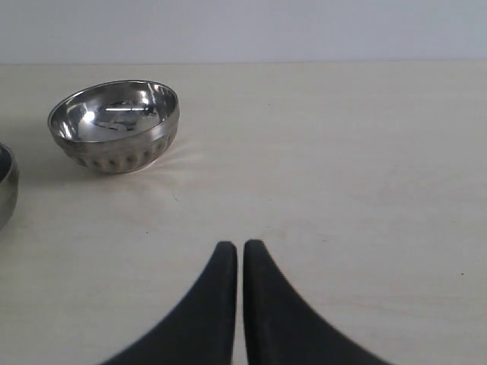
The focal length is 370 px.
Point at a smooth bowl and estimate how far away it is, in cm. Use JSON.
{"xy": [114, 125], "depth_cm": 47.2}
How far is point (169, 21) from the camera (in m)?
0.636
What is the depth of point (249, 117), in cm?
51.5
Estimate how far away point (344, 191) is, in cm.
38.3
